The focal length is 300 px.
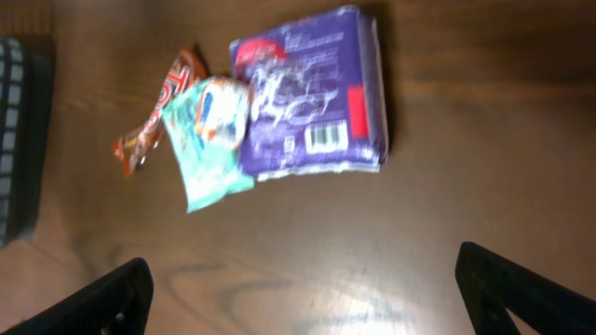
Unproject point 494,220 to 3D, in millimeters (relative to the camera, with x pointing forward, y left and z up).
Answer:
(229, -152, -41)

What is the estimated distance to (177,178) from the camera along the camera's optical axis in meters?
0.376

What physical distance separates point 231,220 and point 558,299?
1.007ft

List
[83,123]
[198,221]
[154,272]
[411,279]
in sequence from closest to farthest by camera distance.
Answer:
[411,279]
[198,221]
[154,272]
[83,123]

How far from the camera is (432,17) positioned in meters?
0.250

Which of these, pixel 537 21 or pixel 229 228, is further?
pixel 229 228

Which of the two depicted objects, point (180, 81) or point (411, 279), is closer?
point (411, 279)

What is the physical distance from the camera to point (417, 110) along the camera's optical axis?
25.5cm

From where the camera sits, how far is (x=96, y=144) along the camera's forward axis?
452 mm

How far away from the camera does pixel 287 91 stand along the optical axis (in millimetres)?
241

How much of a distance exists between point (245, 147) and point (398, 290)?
181 millimetres

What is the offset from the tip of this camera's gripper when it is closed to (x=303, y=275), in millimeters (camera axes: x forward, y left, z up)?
(204, -8, -74)

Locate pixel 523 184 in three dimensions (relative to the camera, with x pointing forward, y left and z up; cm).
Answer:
(22.1, -16.9, -1.4)

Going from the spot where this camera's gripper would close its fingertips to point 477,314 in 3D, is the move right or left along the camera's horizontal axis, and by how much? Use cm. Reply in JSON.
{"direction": "right", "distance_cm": 5.2}

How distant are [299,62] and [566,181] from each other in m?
0.212

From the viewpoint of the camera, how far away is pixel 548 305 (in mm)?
61

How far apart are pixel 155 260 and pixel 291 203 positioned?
0.711 ft

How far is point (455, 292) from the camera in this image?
9.44 inches

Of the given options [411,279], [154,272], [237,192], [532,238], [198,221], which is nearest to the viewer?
[532,238]

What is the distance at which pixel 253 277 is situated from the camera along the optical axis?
0.324 m

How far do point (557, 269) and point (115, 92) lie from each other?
53.1cm

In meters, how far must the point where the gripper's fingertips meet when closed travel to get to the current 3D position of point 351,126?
0.149

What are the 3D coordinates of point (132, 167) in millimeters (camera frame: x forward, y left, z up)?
(391, 211, -1)

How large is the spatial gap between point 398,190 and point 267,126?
12.4 centimetres

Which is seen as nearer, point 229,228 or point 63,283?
point 229,228

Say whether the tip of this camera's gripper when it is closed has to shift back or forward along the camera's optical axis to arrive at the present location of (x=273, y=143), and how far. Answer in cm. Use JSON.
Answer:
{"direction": "forward", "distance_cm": 15.4}

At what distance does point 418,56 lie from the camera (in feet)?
0.836
